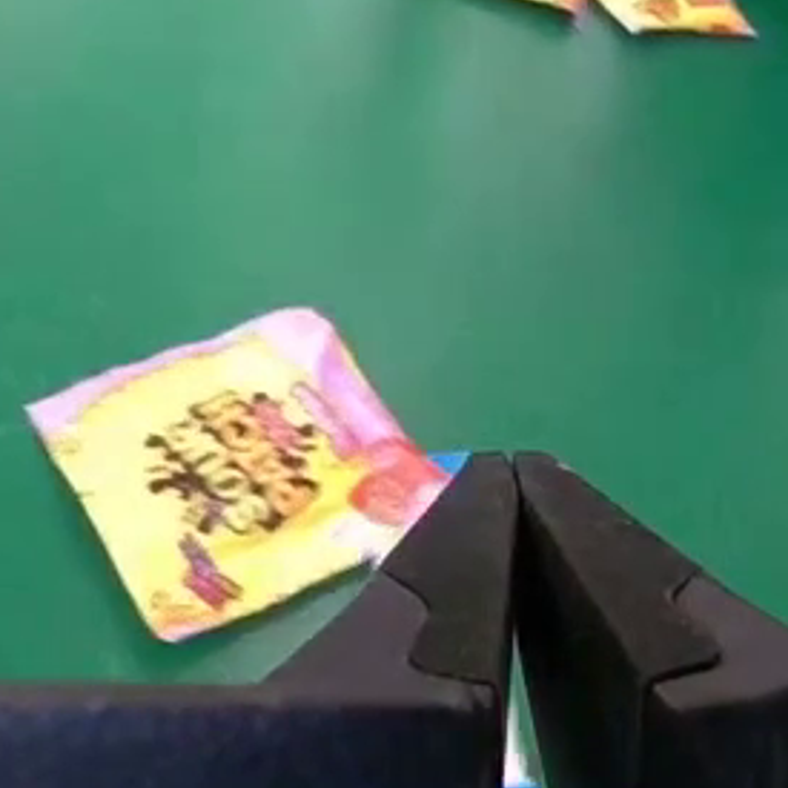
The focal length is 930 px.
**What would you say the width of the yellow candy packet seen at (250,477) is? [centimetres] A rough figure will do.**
About 8 centimetres.

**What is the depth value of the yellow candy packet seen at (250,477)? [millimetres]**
About 223 millimetres.

